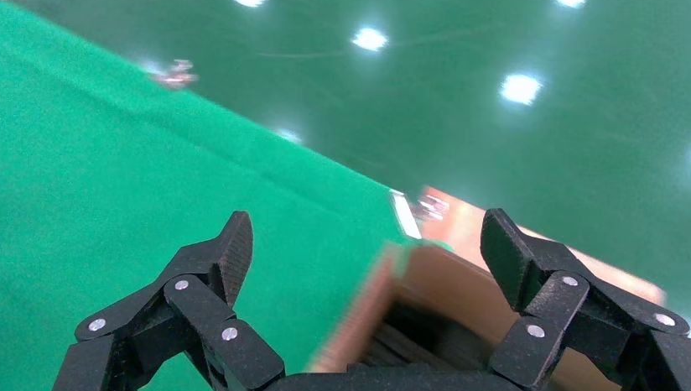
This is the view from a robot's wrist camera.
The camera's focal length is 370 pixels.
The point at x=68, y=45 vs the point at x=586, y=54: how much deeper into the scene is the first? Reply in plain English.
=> The point at x=68, y=45 is farther by 14 cm.
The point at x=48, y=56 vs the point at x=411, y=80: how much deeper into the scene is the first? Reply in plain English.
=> The point at x=48, y=56 is farther by 12 cm.
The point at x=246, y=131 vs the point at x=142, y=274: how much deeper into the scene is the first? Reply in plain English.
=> The point at x=246, y=131 is farther by 9 cm.
